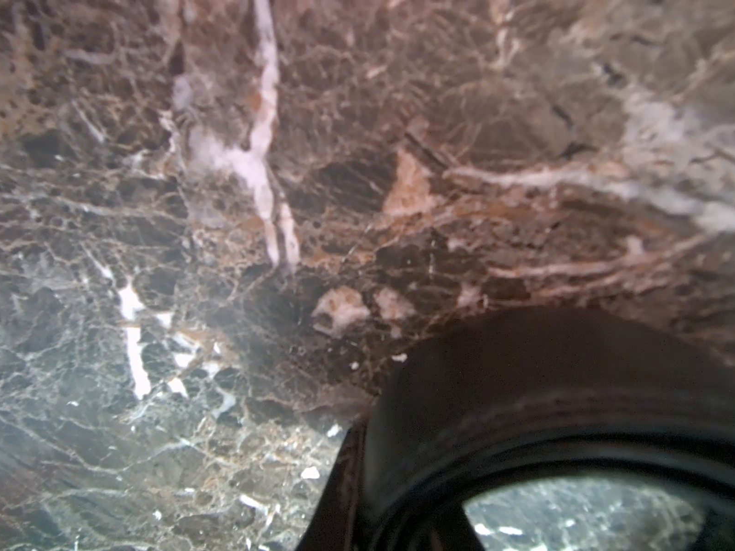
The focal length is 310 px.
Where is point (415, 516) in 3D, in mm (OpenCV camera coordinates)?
(9, 41, 56)

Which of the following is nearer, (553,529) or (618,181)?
(618,181)

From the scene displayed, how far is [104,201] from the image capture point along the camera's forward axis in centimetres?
8.4

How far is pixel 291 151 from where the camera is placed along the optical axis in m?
0.071

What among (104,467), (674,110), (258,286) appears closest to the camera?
(674,110)

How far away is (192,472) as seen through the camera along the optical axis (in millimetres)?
111

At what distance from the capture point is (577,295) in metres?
0.068

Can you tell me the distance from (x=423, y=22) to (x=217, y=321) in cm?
8.4

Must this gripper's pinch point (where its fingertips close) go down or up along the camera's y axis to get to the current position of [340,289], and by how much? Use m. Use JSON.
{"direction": "up", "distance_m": 0.045}

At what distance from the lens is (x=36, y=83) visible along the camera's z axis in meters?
0.078

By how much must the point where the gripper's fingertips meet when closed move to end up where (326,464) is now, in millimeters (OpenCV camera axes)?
(-19, 6, 2)

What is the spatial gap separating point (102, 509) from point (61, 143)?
0.125 meters

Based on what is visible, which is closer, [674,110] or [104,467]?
[674,110]

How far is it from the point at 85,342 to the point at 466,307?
0.373ft

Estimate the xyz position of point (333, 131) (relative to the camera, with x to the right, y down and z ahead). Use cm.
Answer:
(-0.7, -3.0, 6.7)

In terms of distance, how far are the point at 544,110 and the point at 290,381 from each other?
0.289 feet

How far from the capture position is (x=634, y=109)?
5.5 cm

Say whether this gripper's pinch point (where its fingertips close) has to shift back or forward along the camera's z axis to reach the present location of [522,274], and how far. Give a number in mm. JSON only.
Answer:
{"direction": "back", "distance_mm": 27}

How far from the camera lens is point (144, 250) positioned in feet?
0.284

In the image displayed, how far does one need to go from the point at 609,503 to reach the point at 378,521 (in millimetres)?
73

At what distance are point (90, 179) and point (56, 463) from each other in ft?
0.344

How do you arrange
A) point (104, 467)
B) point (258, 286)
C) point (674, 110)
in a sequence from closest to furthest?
1. point (674, 110)
2. point (258, 286)
3. point (104, 467)

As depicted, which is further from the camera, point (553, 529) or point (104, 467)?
point (104, 467)

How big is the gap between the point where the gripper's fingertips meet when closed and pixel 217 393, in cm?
5.3

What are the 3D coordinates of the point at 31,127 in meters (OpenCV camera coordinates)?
(-0.083, -0.034, 0.082)

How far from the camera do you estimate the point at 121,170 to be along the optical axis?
0.080 meters

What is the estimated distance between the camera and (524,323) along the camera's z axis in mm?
66
